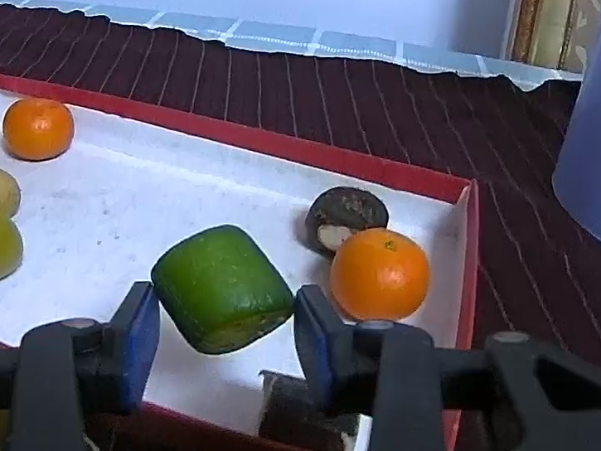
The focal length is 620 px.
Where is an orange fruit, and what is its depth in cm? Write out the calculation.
Pixel: (378, 272)
Opposite edges: (330, 274), (429, 274)
Size in pixels = 429 - 330 = 99 px
Physical size ~ 4.2 cm
Depth = focal length * physical size / size in pixels = 620 * 4.2 / 99 = 26.3 cm
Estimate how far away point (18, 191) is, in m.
0.309
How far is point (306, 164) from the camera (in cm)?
33.5
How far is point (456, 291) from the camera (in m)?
0.253
